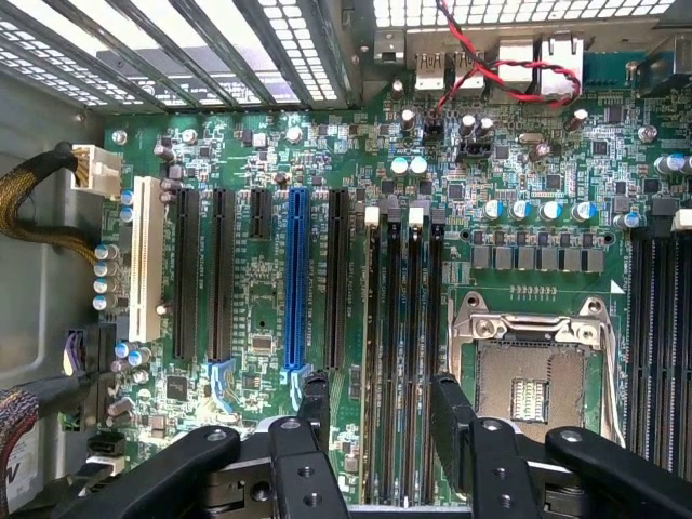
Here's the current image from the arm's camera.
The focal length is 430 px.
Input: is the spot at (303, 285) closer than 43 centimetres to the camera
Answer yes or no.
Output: Yes
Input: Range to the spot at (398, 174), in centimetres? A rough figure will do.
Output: The spot at (398, 174) sits about 21 centimetres away.
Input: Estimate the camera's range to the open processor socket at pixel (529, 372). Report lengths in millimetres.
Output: It's roughly 203 millimetres from the lens.
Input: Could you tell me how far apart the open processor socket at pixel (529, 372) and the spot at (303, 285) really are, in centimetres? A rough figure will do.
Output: ~12 centimetres
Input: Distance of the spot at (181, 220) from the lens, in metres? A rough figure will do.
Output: The depth is 0.22 metres.
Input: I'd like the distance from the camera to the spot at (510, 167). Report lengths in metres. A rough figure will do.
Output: It's about 0.21 metres away.
